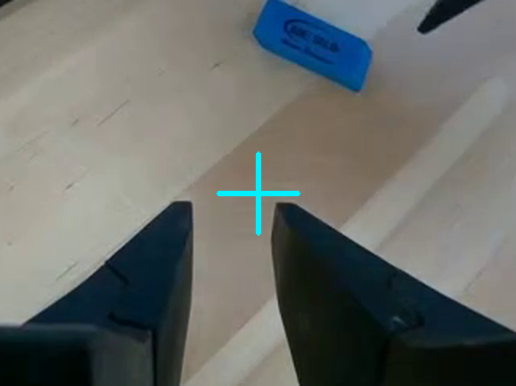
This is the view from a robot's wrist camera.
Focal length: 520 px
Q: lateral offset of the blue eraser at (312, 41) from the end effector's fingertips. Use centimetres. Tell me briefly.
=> About 4.0 cm right, I think.
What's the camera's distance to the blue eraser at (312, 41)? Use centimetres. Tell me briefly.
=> 20.6 cm from the camera.
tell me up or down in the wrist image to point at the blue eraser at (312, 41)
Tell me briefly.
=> Move up in the image.
